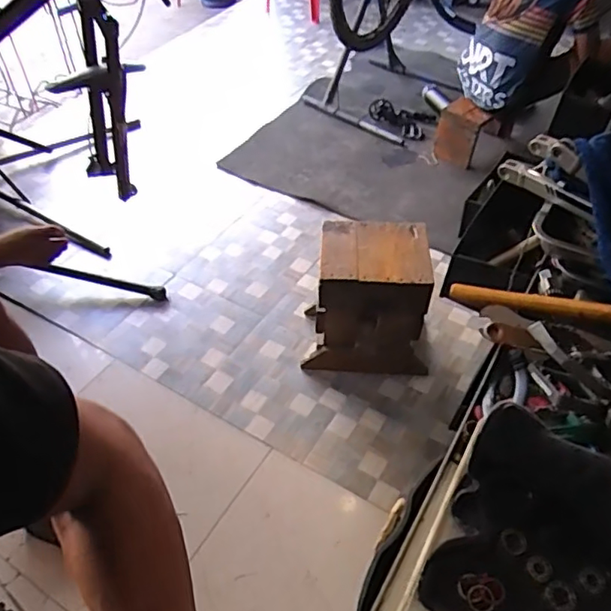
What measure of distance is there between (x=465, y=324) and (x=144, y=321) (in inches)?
42.31

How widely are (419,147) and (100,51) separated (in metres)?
1.515

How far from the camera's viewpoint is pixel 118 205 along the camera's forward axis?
2499 mm

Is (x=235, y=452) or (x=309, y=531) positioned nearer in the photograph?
(x=309, y=531)

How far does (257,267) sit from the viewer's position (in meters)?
2.090

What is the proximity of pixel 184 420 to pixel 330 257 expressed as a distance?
639mm

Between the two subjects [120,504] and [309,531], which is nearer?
[120,504]

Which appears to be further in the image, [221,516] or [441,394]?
[441,394]

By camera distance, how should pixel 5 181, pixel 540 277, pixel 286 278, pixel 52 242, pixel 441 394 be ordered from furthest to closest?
pixel 5 181
pixel 286 278
pixel 441 394
pixel 52 242
pixel 540 277

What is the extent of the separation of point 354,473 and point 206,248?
1.039 meters

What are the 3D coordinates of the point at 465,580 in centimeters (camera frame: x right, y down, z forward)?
(15.3, 26.4, 54.8)

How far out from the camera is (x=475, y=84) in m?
2.410

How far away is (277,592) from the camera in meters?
1.309

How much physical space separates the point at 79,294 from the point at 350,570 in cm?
130.6

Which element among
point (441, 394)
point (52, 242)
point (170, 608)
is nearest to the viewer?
point (170, 608)

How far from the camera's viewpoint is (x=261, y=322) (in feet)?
6.251

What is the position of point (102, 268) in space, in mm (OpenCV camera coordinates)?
(-792, -145, 2228)

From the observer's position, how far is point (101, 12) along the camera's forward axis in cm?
138.2

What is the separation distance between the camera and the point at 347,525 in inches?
56.02

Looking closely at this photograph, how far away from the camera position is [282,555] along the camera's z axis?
138.5 cm

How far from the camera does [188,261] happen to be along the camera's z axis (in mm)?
2112

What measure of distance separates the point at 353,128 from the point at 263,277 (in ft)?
3.333

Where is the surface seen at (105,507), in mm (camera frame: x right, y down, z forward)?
(-133, 134, 378)
